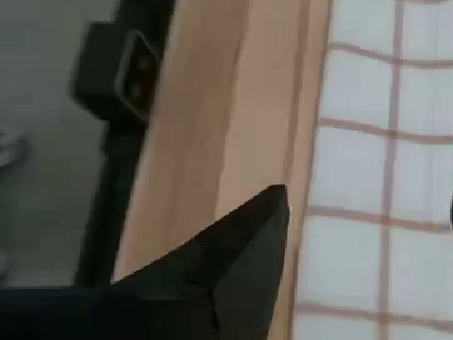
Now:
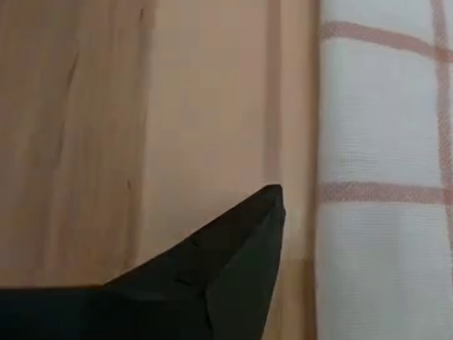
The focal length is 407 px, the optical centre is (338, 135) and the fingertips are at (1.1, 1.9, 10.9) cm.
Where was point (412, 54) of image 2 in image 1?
[372, 135]
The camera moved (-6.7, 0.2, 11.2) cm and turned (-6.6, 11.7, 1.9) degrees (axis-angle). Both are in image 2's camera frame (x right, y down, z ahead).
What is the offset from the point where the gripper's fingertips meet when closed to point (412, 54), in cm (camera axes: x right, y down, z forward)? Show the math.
Same point in image 1: (372, 135)
Lens distortion: small
Without the rotation = (372, 135) rotated by (6.6, -11.7, -1.9) degrees = (288, 88)
Parallax in x = 288 - 412 = -124 px
Pixels from centre = 288 - 338 = -50 px
Depth = (focal length · move right - pixels from centre · move ahead) / parallax = (407 · (-6.7) - (-50) · 11.2) / (-124) = (-2726.9 - (-560)) / (-124) = -2166.9 / (-124) = 17.5 cm
Right of the camera = (x - centre x) · depth / focal length = (412 - 338) · 17.5 / 407 = 3.2 cm
Down from the camera = (y - centre y) · depth / focal length = (54 - 135) · 17.5 / 407 = -3.5 cm
Offset = (right, down, depth) - fingertips = (3.2, -3.5, 17.5) - (1.1, 1.9, 10.9) = (2.1, -5.4, 6.6) cm
Would the fingertips close on that exact spot? no
